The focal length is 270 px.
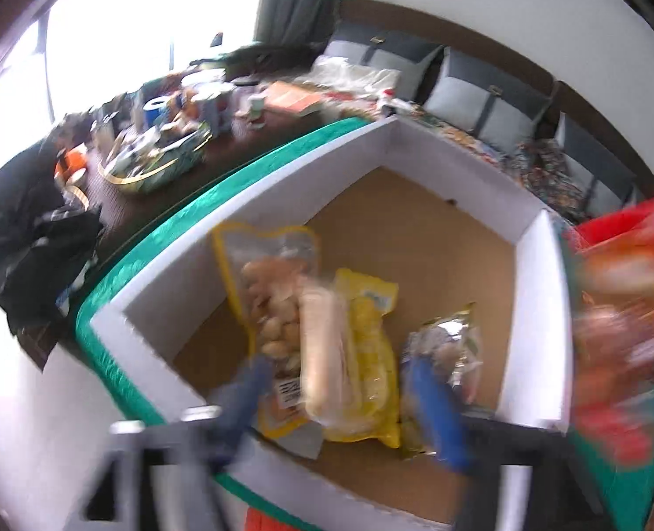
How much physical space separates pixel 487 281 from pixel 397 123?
0.28 meters

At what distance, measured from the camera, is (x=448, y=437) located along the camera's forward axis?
0.06m

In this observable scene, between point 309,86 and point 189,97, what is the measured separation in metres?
0.65

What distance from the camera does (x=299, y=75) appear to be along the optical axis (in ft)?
3.65

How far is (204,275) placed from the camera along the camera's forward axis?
0.608 feet

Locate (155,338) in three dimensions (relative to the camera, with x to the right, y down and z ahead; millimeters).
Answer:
(-122, 48, 158)

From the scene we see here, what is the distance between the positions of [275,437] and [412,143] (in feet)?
1.44

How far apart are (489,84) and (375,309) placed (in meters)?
1.27

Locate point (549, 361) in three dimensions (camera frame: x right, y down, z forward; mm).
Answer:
(200, 82, 169)

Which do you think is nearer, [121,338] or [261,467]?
[261,467]

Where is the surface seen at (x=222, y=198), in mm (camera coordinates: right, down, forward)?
(-140, -91, 335)

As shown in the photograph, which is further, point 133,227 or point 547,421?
point 133,227

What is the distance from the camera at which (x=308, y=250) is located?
0.21m

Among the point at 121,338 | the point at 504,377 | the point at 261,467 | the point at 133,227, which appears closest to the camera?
the point at 261,467

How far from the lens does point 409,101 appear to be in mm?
1040

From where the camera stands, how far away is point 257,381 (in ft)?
0.29

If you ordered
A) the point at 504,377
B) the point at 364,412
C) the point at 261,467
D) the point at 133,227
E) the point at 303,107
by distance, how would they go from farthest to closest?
the point at 303,107 → the point at 133,227 → the point at 504,377 → the point at 364,412 → the point at 261,467

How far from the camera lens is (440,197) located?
424 millimetres

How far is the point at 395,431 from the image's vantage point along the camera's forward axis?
0.17 metres

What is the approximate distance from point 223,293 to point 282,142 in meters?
0.58

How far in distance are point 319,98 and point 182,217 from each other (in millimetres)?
692

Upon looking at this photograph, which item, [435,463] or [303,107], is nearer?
[435,463]

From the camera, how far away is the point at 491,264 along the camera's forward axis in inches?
13.51
